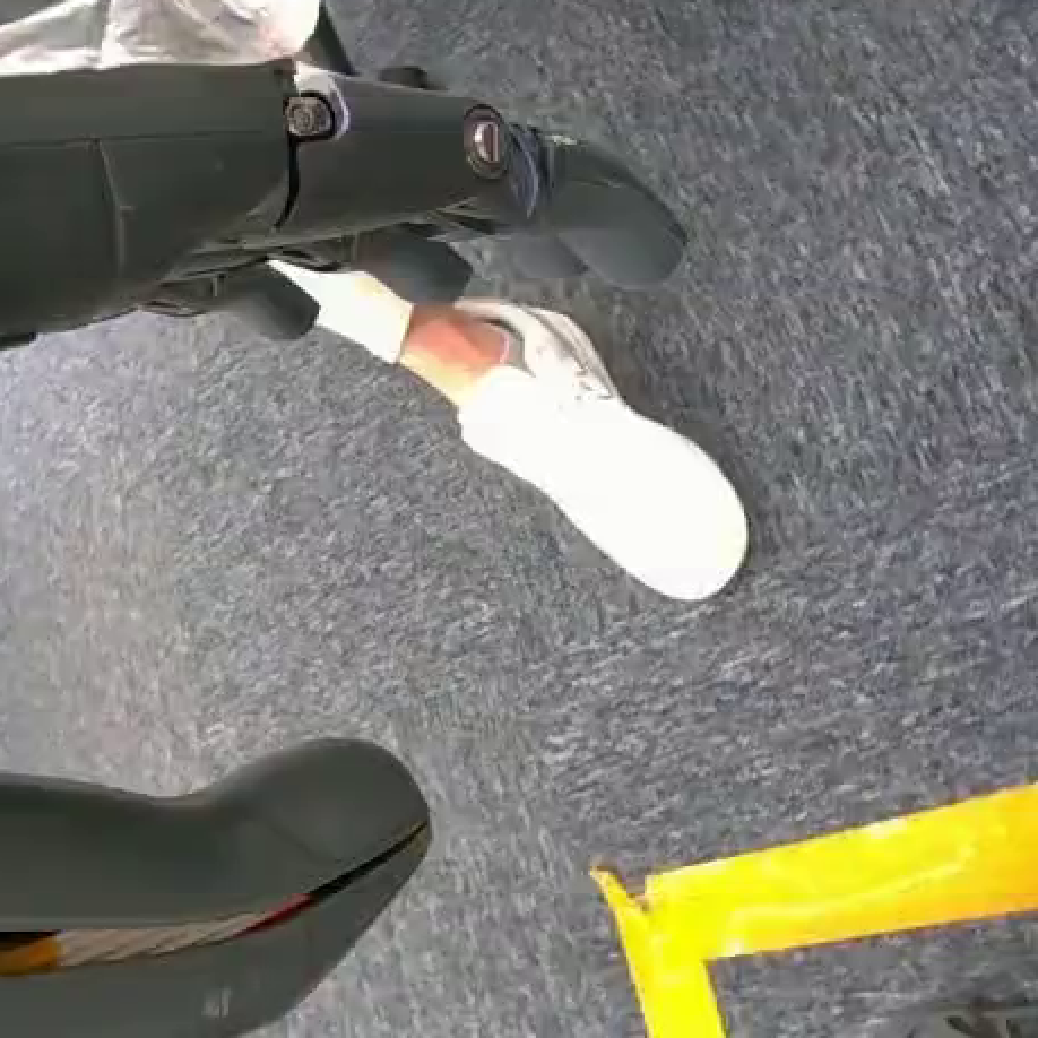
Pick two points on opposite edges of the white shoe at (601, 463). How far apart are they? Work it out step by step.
Physical span ≈ 21.0 cm
Edges: (502, 364), (723, 585)
Apparent span = √((723 - 502)² + (585 - 364)²) = 313 px
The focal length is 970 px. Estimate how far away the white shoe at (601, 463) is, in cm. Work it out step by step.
Distance = focal length · physical span / apparent span = 970 · 21.0 / 313 = 65.1 cm
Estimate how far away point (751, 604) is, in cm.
64.7
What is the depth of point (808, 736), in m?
0.61
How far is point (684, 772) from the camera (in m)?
0.67
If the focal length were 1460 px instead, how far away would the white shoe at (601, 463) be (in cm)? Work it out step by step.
Distance = focal length · physical span / apparent span = 1460 · 21.0 / 313 = 98.0 cm
